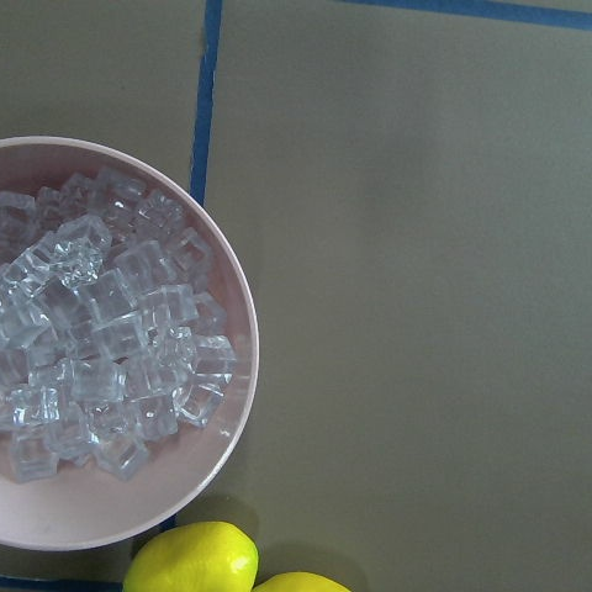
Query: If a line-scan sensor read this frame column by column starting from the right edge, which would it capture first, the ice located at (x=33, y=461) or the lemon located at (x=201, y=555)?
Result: The lemon
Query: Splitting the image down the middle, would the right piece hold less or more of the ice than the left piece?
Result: Less
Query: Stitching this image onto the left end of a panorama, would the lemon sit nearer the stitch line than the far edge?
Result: No
